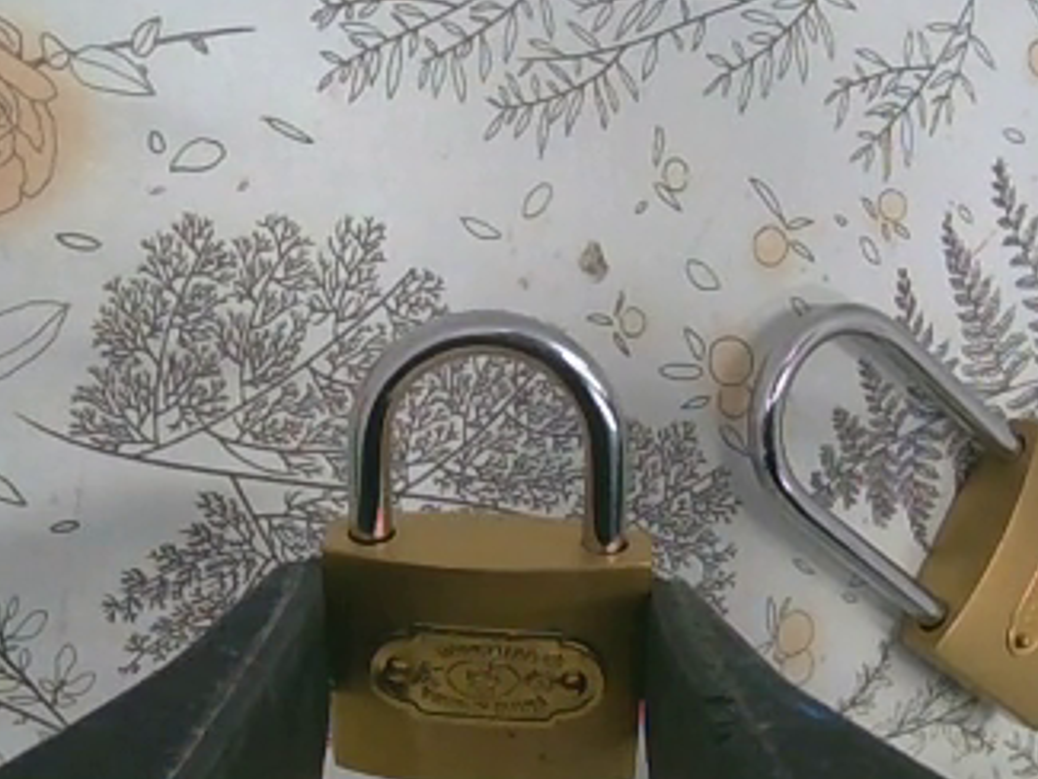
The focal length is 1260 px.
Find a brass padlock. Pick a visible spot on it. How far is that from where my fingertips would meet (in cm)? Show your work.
Where the fingertips would meet: pixel (487, 607), depth ≈ 14.9 cm
Brass padlock: pixel (483, 633), depth ≈ 13.9 cm
Ahead = object depth - fingertip depth = 13.9 - 14.9 = -1.0 cm
Right of the fingertips ≈ 0.0 cm
Down from the fingertips ≈ 0.2 cm
Total distance = √(ahead² + right² + down²) = √((-1.0)² + 0.0² + 0.2²) = 1.0 cm
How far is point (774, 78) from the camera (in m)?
0.241
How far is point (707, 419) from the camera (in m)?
0.242
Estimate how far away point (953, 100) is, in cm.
26.4
